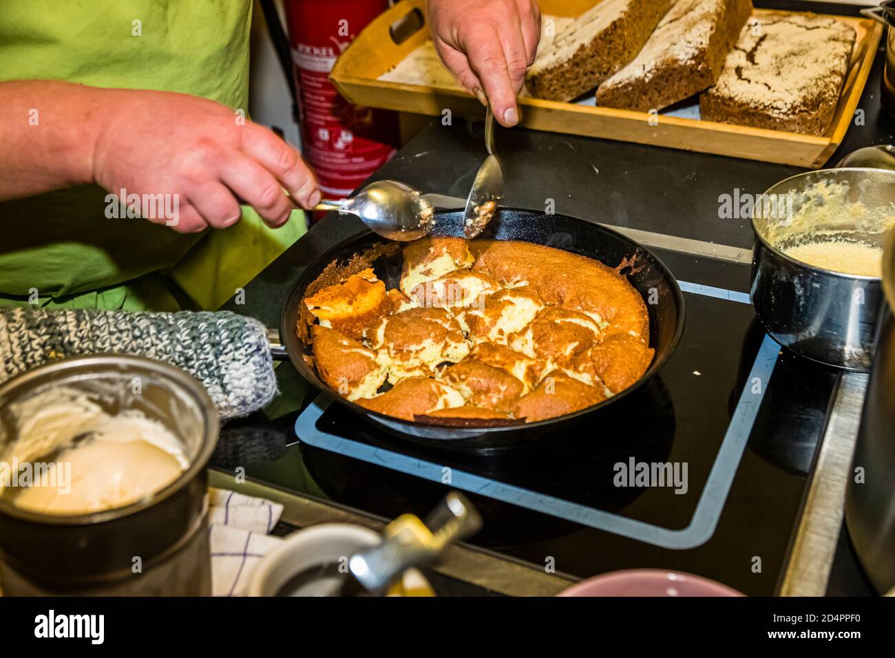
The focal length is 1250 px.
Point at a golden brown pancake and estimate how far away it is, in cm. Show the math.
Pixel: (482, 333)
Edge pixels: (299, 333), (648, 330)
Size in the image = √((648 − 299)² + (333 − 330)²) = 349 px
Actual size ≈ 25.1 cm
Distance from the camera = focal length × actual size ÷ size in the image = 1250 × 25.1 ÷ 349 = 89.9 cm
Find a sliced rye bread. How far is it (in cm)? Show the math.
Pixel: (783, 74)
Edge pixels: (703, 118), (855, 35)
Size in the image = √((855 − 703)² + (118 − 35)²) = 173 px
Actual size ≈ 16.5 cm
Distance from the camera = focal length × actual size ÷ size in the image = 1250 × 16.5 ÷ 173 = 119.2 cm
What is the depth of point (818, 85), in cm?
114.6
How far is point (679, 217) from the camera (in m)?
1.070
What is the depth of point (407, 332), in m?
0.893
